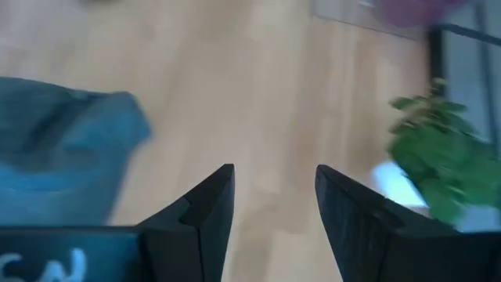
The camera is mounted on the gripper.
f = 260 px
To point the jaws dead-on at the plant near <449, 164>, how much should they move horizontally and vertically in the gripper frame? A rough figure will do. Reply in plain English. Go 20 cm right and 6 cm down.
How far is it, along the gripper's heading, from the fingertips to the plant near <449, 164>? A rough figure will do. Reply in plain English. 15 cm from the fingertips.
